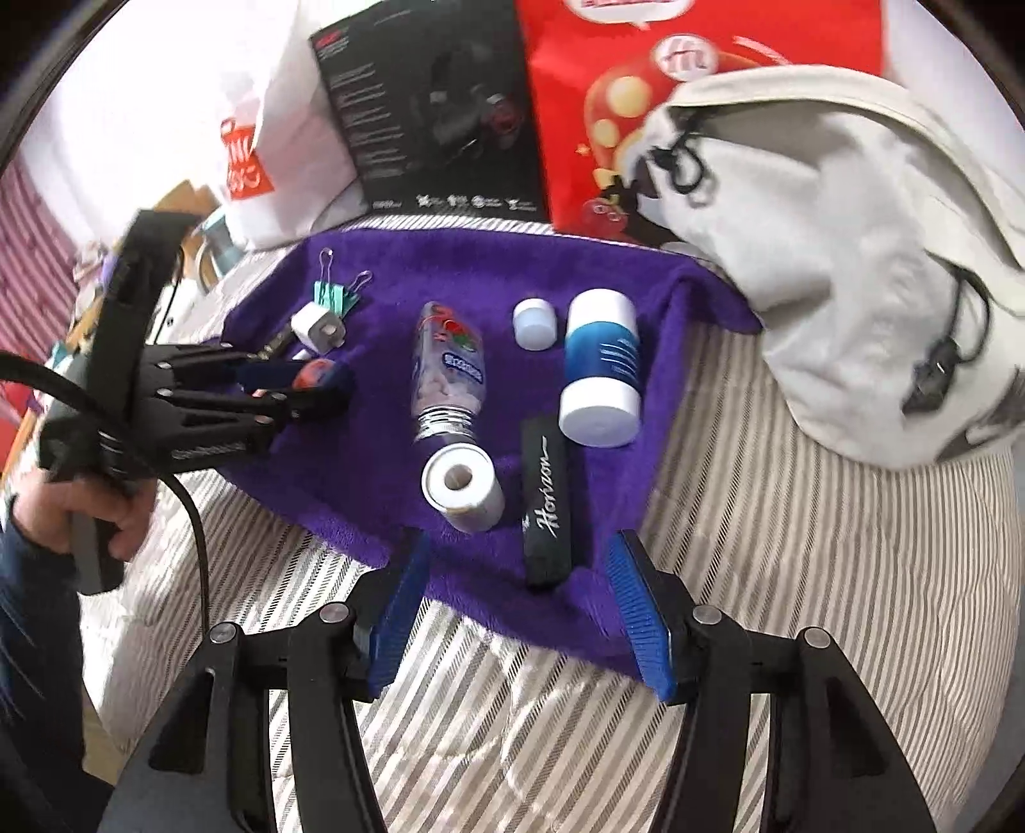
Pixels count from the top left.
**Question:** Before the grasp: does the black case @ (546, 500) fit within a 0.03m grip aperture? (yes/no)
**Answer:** Yes

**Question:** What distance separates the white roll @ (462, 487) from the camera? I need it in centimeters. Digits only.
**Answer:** 16.2

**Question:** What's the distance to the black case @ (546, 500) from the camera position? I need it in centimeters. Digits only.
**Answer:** 16.3

